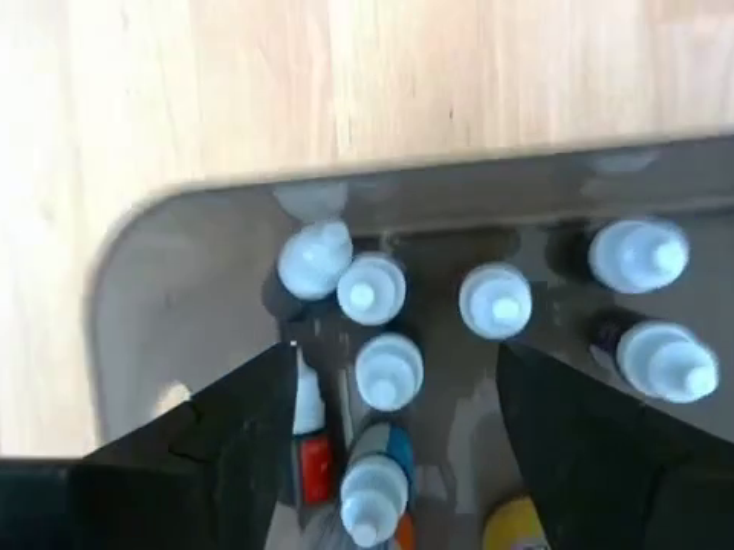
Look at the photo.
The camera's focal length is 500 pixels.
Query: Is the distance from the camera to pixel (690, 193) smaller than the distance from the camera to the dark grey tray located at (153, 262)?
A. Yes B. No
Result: A
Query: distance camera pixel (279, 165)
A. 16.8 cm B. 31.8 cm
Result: A
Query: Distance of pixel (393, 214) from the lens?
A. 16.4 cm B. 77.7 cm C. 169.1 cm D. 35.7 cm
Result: A
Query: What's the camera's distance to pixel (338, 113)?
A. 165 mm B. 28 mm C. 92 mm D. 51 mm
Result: A
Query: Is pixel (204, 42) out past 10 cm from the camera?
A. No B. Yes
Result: B
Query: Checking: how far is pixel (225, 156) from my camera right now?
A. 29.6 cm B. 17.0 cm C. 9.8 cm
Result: B
